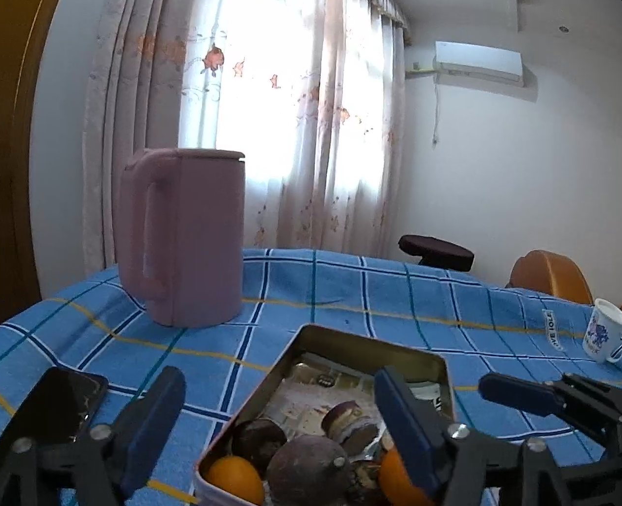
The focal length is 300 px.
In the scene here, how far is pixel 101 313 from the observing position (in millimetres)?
291

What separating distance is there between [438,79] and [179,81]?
239.7cm

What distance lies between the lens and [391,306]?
0.443 metres

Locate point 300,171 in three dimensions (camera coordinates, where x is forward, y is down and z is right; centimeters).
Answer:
(143.9, -40.0, -4.6)

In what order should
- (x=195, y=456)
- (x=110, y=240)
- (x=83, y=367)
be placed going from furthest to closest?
(x=110, y=240)
(x=83, y=367)
(x=195, y=456)

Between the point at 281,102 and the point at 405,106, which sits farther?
the point at 405,106

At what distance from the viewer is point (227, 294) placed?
14.45 inches

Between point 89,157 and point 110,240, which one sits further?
point 110,240

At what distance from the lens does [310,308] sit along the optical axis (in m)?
0.425

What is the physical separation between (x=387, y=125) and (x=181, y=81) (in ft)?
5.768

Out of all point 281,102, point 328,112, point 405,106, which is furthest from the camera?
point 405,106

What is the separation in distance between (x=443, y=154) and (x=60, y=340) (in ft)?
9.133

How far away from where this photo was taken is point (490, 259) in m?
2.263

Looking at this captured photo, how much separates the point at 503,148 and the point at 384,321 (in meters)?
2.503

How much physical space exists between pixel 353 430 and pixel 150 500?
0.478 ft

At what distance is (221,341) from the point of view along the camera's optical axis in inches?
12.35

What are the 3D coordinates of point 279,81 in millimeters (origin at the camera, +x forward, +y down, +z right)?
(1196, -783, -120)

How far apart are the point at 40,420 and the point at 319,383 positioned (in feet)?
0.848

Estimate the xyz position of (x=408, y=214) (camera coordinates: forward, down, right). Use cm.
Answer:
(262.3, -36.8, 88.7)

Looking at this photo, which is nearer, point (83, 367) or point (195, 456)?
point (195, 456)

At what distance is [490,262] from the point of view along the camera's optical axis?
226.4 cm

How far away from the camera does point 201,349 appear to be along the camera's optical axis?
0.292m

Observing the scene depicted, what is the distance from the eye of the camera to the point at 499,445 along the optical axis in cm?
6.2
